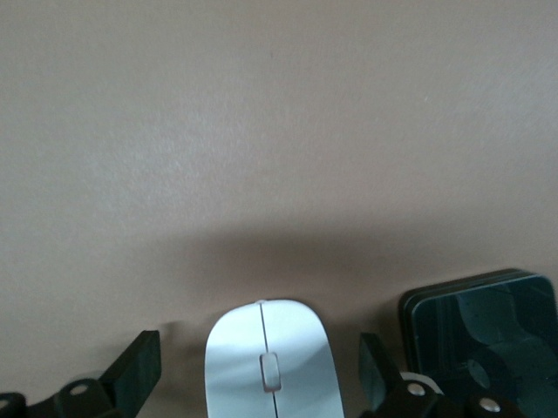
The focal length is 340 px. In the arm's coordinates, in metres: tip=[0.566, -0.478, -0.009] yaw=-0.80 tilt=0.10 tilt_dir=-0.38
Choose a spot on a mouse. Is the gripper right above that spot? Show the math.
Mouse: at (271, 367)
Where the gripper would land: (260, 340)
Offset right in the picture: about 0.004 m
Offset up in the picture: about -0.008 m
Picture right, in the arm's axes = (cos(yaw), sin(yaw)) = (cos(-0.80), sin(-0.80)) = (0.697, -0.717)
Picture up, in the arm's axes = (-sin(yaw), cos(yaw)) = (0.717, 0.697)
Move = offset right * picture right + offset up * picture up = 0.004 * (0.697, -0.717) + (-0.008) * (0.717, 0.697) = (-0.003, -0.008) m
Target = tip + move = (0.566, -0.478) + (-0.003, -0.008) = (0.563, -0.486) m
Distance to move = sqrt((-0.003)^2 + (-0.008)^2) = 0.009 m
Lined up (within 0.02 m)? 0.009 < 0.02, so yes
